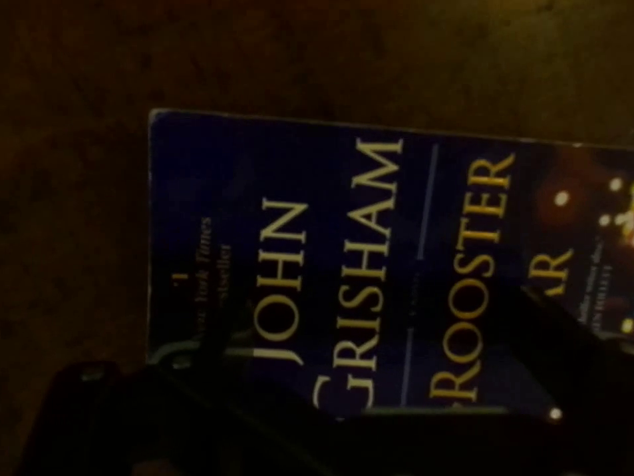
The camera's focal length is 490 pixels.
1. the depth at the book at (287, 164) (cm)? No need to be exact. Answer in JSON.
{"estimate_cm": 15}
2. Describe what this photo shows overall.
A dimly lit paperback with a dark blue cover lies on a brown surface, turned sideways so its text runs up the image. The cover carries large pale and golden lettering, with small glowing lights pictured toward the right. Dark gripper fingers reach in from the bottom of the view and partly cover it.
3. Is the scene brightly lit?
No, it is quite dark.
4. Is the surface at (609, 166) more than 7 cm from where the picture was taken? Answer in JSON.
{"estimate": true}
